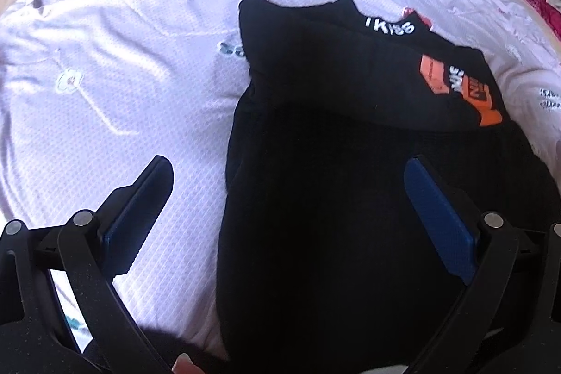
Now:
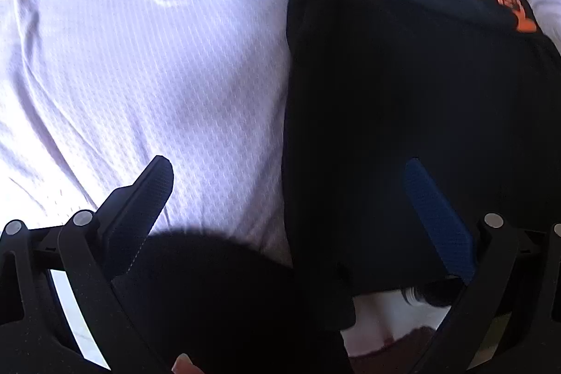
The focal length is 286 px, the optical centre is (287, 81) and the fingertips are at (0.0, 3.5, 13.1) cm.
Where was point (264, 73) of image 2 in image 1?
[204, 214]
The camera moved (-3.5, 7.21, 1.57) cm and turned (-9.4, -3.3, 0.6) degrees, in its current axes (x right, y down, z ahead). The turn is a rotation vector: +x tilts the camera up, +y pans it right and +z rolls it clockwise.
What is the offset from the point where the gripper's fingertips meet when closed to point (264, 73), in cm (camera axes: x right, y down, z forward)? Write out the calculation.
Match in image 1: (204, 214)
Lens distortion: too large to triangulate
Depth ≈ 19.3 cm
Right of the camera = (x - centre x) * depth / focal length = (264 - 287) * 19.3 / 286 = -1.6 cm
Down from the camera = (y - centre y) * depth / focal length = (73 - 81) * 19.3 / 286 = -0.5 cm
Offset = (right, down, depth) - fingertips = (-1.6, -0.5, 19.3) - (0.0, 3.5, 13.1) = (-1.6, -4.0, 6.2) cm
Between the fingers? no
